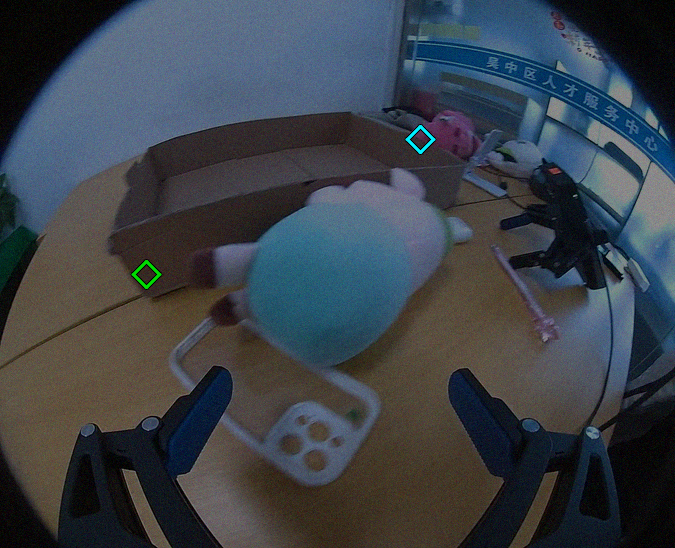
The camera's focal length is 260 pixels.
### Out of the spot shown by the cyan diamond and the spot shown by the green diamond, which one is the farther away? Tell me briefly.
It's the spot shown by the cyan diamond.

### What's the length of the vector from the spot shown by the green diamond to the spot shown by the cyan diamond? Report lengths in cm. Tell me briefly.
Looks like 43.0 centimeters.

